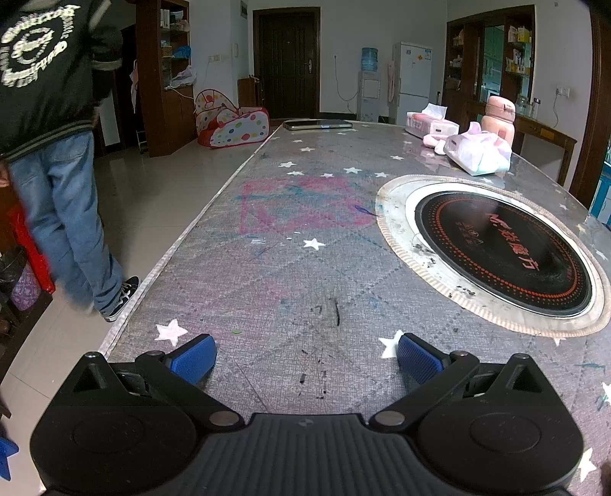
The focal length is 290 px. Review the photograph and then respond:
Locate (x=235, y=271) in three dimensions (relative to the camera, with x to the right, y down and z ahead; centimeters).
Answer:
(-5.4, 0.3, 21.1)

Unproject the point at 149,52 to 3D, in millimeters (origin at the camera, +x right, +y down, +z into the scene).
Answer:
(-1813, -2488, 2157)

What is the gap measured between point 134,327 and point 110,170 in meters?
3.675

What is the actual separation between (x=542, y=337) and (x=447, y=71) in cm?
494.8

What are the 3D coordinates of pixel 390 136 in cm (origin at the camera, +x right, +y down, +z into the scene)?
(19.0, -30.1, 58.1)

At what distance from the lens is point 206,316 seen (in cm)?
17.5

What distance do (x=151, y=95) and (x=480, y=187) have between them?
11.690 ft

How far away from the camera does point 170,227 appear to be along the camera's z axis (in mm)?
1574

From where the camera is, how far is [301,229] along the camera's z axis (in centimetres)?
25.8

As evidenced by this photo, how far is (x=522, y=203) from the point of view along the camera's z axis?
34.1cm

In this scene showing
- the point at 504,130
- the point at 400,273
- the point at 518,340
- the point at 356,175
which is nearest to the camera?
the point at 518,340

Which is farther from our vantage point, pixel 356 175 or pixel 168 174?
pixel 168 174

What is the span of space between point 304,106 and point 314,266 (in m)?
4.571

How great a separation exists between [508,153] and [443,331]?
17.70 inches

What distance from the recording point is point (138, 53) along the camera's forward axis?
84.02 inches

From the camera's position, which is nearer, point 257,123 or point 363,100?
point 257,123

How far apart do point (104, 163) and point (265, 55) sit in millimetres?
2926

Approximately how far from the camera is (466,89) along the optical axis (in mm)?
3107

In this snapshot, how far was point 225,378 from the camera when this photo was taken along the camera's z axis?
140mm

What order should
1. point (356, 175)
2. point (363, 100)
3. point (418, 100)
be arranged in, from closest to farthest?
point (356, 175)
point (418, 100)
point (363, 100)

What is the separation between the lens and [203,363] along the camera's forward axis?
122mm

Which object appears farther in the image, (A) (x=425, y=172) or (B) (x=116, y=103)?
(B) (x=116, y=103)

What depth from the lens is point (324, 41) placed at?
10.954 feet
